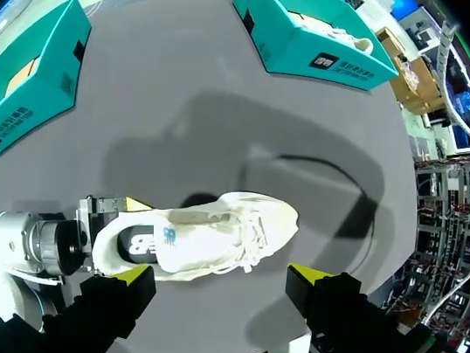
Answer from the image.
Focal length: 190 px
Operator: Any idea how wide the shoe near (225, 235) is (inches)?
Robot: 3.2 in or so.
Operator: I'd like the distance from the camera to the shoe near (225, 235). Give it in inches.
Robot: Close to 8.4 in.
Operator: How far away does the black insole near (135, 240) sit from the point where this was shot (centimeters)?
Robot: Depth: 23.9 cm.
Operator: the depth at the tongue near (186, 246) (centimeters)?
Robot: Somewhere near 19.9 cm.
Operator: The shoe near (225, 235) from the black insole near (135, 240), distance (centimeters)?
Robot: It comes to 13.0 cm.
